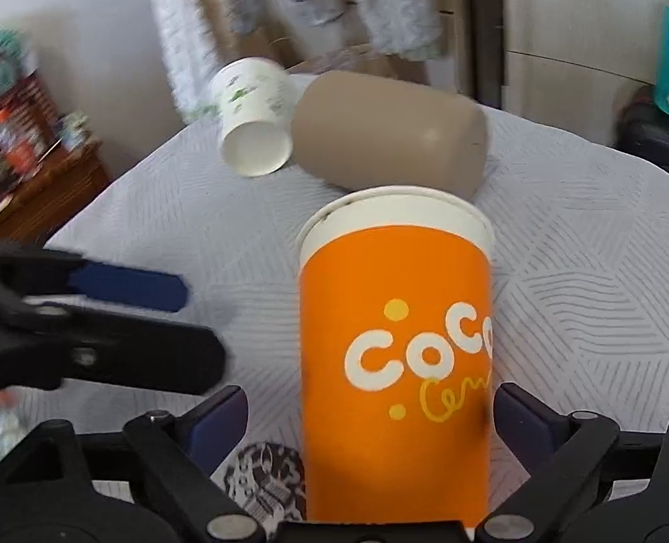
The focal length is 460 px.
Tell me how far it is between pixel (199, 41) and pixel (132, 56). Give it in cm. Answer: About 59.4 centimetres
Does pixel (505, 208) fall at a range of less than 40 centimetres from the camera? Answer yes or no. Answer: Yes
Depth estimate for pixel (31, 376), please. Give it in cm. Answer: About 8.5 centimetres
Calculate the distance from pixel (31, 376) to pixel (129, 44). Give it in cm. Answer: About 146.1 centimetres
